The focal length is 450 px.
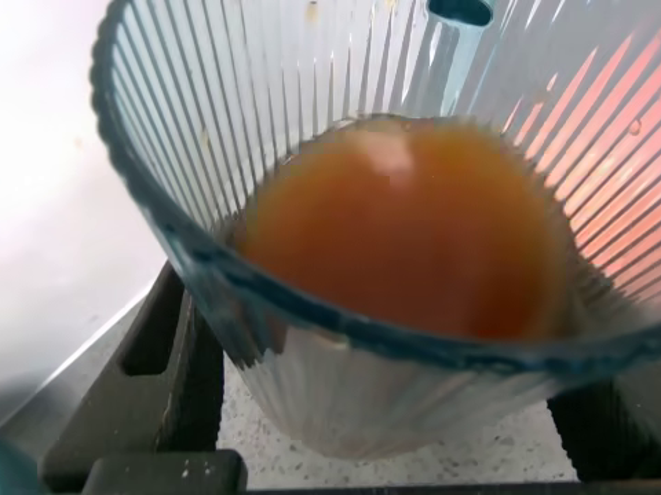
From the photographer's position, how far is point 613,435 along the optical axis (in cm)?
7.3

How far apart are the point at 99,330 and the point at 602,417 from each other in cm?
36.6

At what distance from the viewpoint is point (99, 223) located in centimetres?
31.0

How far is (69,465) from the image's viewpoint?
63 millimetres

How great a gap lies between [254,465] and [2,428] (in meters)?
0.238

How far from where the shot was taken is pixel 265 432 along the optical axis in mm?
259

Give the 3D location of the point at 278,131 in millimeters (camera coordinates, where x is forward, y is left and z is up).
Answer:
(123, 14, 32)

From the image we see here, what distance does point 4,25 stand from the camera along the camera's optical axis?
0.228m

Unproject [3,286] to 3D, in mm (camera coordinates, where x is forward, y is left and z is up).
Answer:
(298, 218, -26)

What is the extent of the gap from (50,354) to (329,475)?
0.807 feet

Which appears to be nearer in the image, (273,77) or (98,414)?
(98,414)

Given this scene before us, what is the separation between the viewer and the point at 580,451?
0.083 meters

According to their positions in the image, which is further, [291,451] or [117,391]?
[291,451]

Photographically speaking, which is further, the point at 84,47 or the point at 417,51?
the point at 84,47

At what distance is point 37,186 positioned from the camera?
276 millimetres

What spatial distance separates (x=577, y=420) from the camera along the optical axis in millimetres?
83

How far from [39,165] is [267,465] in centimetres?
22.4
